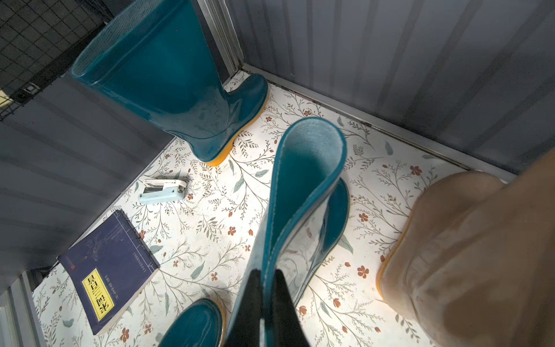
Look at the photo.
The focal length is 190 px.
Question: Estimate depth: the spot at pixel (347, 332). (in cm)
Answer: It's roughly 27.9 cm from the lens.

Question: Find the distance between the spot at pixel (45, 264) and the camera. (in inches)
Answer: Roughly 18.9 in.

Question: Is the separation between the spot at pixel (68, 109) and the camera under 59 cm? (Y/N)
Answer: Y

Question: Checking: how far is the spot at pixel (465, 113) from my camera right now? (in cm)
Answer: The spot at pixel (465, 113) sits about 31.1 cm away.

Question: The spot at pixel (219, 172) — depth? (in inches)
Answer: Close to 17.4 in.

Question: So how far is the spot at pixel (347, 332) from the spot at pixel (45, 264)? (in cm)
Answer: My estimate is 69.6 cm.

